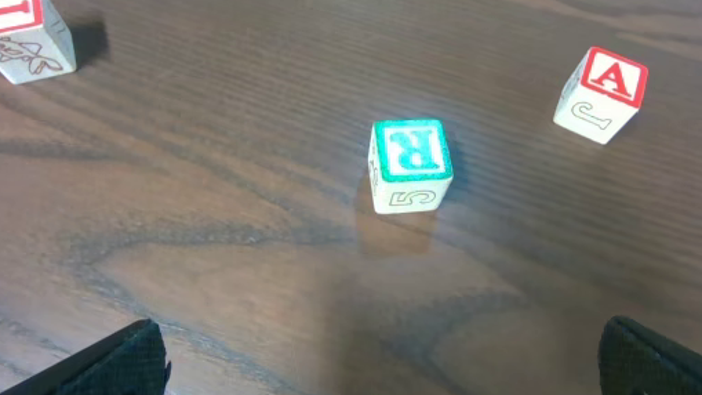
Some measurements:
Who's closer to the camera, pixel (428, 2) or pixel (502, 383)? Return JSON.
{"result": "pixel (502, 383)"}

which is deeper pixel (647, 4) or pixel (31, 236)
Return JSON.
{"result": "pixel (647, 4)"}

How far do you reckon pixel (153, 33) is from pixel (428, 2)? Give it in millimeters. Return JSON.
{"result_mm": 156}

How far is it from pixel (647, 4) over to pixel (502, 383)? Give it in millimeters. Return JSON.
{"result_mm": 258}

Going by depth from the camera, is pixel (153, 33) the nearer one relative to pixel (461, 203)? Return JSON.
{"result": false}

What depth does the camera see pixel (106, 153) at? Give it in millimeters. Return JSON.
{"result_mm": 210}

